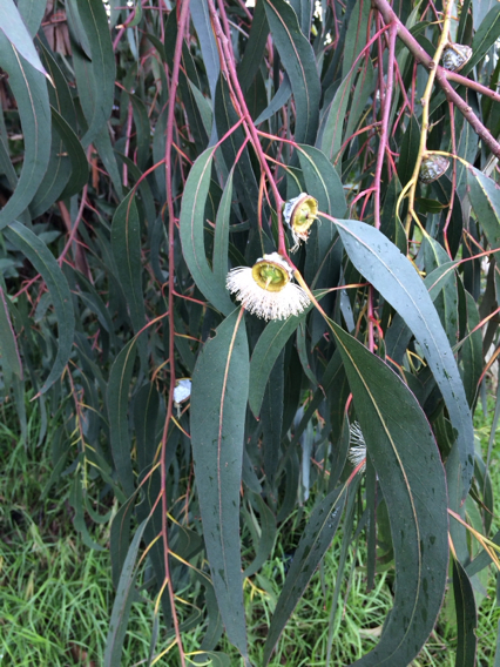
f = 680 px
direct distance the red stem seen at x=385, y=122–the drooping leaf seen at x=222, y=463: 0.222 metres
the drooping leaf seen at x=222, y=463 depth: 0.353 metres
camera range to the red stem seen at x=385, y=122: 0.406 metres
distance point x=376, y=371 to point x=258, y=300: 0.079 metres
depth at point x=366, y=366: 0.339 metres
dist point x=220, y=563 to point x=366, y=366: 0.127 metres
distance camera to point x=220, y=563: 0.351 metres
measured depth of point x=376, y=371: 0.334 metres
